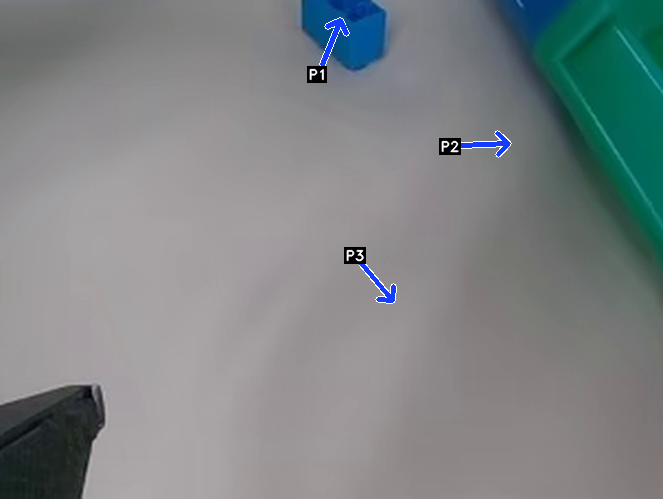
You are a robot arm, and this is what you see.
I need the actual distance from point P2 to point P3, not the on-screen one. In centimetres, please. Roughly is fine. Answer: 8
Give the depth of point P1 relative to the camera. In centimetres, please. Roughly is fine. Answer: 33
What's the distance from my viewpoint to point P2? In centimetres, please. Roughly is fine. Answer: 31
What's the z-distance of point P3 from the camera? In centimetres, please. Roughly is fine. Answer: 26
